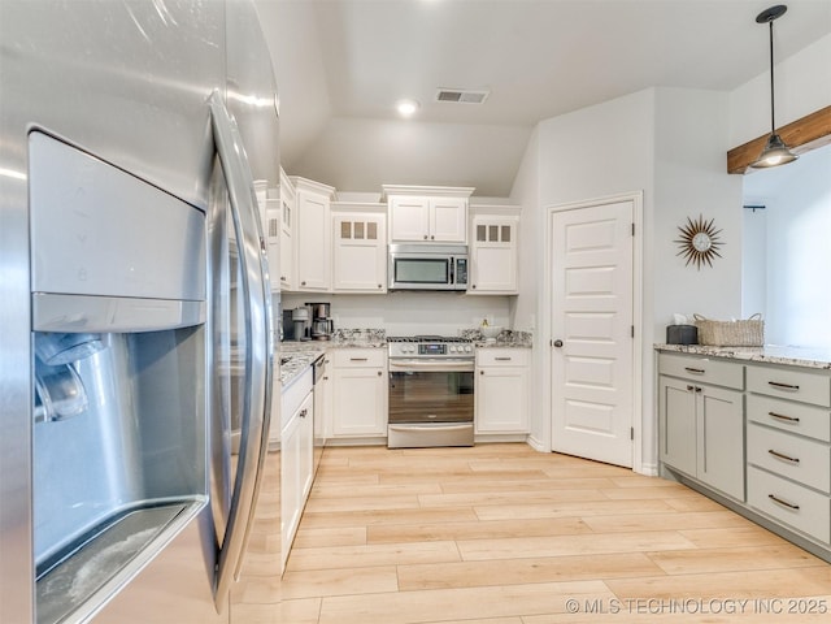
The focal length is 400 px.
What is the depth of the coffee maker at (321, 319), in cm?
403.1
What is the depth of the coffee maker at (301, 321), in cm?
391.6
